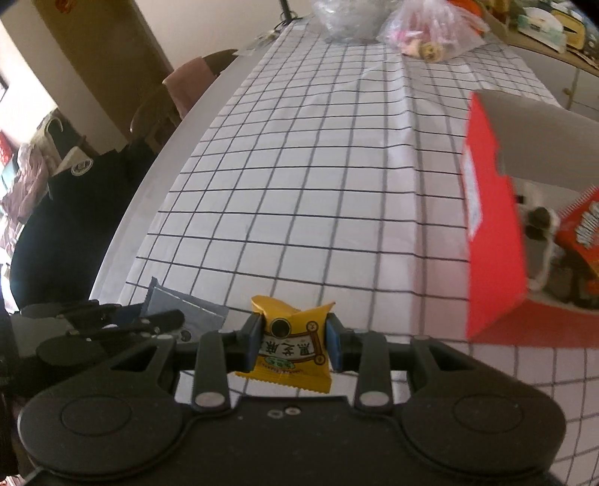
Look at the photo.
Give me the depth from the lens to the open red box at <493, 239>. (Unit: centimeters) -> roughly 15.9 centimeters
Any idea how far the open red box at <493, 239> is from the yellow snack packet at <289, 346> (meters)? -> roughly 0.155 meters
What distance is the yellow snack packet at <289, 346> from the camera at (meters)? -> roughly 0.132 meters
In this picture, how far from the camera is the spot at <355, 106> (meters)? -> roughly 0.379 meters
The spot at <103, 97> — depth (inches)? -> roughly 58.2 inches
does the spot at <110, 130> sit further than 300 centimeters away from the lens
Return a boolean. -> false
